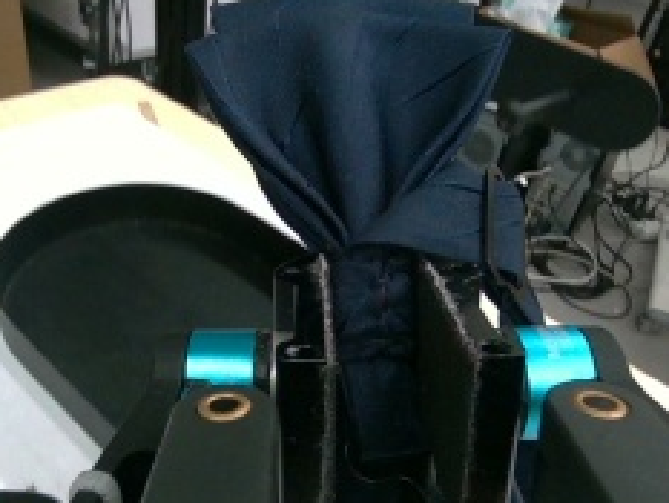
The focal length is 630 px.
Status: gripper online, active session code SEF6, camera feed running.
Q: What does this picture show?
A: A black gripper with teal parts is around a bunched piece of dark blue fabric, with a table and a cluttered room behind it.
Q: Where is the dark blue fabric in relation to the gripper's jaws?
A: The lower part of the fabric is between the two jaws, and the rest fans out above them.
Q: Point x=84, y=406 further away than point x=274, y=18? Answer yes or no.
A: Yes.
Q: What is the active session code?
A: The active session code is SEF6.
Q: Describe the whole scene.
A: Two black gripper jaws with teal joints are in the foreground, with gathered navy fabric between them. A black tray with rounded ends sits on a white tabletop to the left. In the background on the right there are tangled cables on the floor and a cardboard box.
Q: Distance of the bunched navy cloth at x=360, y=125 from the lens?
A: 8.8 cm.
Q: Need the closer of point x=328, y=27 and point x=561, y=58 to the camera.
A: Point x=328, y=27.
